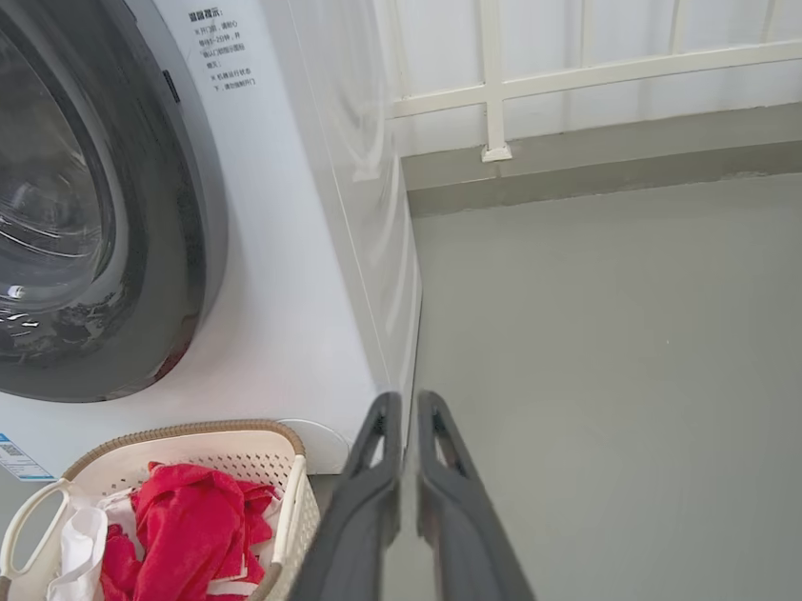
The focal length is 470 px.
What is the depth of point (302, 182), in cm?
34.5
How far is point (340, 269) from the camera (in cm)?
39.3
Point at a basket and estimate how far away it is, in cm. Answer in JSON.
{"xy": [247, 448], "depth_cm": 53.2}
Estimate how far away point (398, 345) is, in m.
0.60
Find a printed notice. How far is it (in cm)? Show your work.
Position in the image: (217, 29)
Endpoints: (199, 55), (245, 42)
Span in the image = √((245 − 199)² + (55 − 42)²) = 48 px
Real span ≈ 3.2 cm
Distance from the camera = focal length × real span ÷ span in the image = 470 × 3.2 ÷ 48 = 31.3 cm
